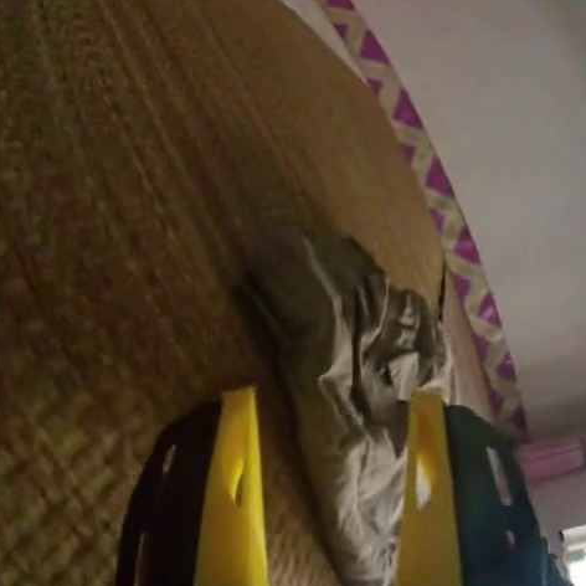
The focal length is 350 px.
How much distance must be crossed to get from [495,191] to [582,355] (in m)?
1.134

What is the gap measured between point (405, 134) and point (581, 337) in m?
1.529

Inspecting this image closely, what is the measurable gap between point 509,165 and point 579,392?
1492 mm

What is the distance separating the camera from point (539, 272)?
1636 millimetres

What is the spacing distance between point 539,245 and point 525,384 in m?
0.881

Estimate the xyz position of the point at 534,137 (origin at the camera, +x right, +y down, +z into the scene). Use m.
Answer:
(1.150, -0.866, 1.449)

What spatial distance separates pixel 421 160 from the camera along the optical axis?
1.685m

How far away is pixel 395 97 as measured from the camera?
64.11 inches

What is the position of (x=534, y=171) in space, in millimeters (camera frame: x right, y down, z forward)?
(1179, -694, 1502)

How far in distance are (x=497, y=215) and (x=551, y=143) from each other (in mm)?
493

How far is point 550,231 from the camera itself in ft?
5.095

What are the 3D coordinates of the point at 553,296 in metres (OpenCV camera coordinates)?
(1.441, -0.063, 1.639)

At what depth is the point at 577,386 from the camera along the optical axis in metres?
1.706

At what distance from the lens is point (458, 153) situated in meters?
1.620

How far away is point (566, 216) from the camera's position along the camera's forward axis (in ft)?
4.900

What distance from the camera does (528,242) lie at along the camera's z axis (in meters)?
1.618

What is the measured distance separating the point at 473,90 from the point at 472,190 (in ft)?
1.735

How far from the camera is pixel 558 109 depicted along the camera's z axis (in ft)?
4.432
